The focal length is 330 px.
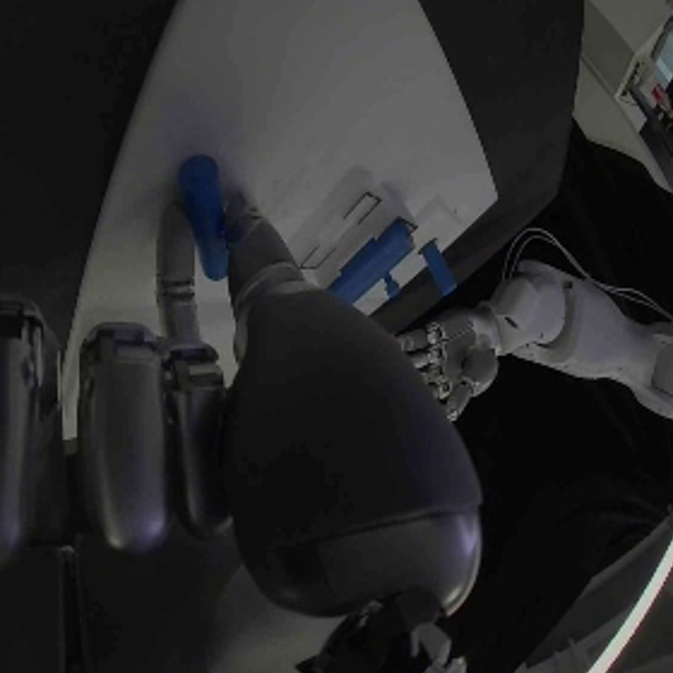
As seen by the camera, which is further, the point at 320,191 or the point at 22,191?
the point at 320,191

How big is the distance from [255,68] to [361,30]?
0.042 meters

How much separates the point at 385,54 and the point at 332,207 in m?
0.073

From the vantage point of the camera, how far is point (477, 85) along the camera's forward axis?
168 mm

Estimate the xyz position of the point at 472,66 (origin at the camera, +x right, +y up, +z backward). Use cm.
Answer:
(8.3, 11.4, -15.2)

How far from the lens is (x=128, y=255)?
0.112 m

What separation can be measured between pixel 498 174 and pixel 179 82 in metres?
0.330

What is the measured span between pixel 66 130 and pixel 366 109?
12.0 centimetres

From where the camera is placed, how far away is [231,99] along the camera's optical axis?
9.0cm

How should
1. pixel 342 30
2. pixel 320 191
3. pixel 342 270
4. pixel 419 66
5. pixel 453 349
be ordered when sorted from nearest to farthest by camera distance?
pixel 342 30, pixel 419 66, pixel 320 191, pixel 342 270, pixel 453 349

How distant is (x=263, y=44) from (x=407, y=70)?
0.075 m

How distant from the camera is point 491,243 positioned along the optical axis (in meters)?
0.619

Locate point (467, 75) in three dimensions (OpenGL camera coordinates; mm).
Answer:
(81, 111, -156)

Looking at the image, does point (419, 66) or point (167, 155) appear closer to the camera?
point (167, 155)

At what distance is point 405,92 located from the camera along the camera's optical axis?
0.137 m

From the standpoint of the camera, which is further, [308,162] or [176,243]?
[308,162]

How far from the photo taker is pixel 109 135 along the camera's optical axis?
74 millimetres

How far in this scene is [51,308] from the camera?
108 millimetres

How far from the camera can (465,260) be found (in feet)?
1.915

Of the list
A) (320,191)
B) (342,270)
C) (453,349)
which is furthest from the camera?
(453,349)

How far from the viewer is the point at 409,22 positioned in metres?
0.107

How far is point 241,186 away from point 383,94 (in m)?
0.072

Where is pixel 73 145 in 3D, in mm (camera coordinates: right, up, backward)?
(-76, 47, -67)
